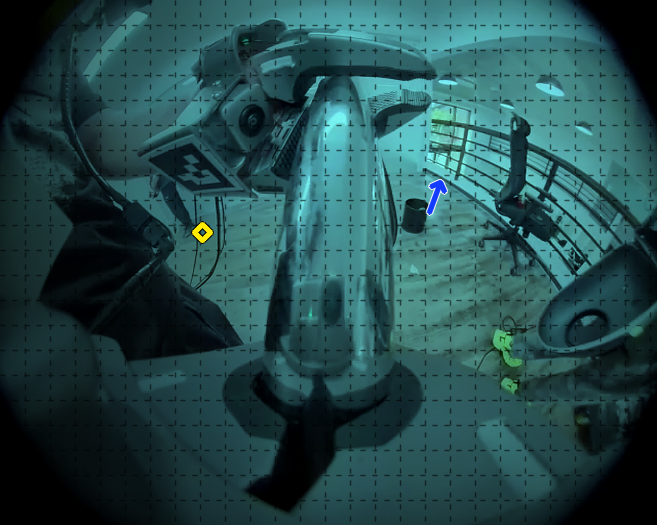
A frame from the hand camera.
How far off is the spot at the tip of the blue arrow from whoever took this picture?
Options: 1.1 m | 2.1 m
2.1 m
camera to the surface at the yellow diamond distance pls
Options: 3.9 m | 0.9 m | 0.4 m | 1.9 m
1.9 m
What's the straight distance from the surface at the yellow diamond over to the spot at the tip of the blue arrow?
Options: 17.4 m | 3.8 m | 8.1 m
3.8 m
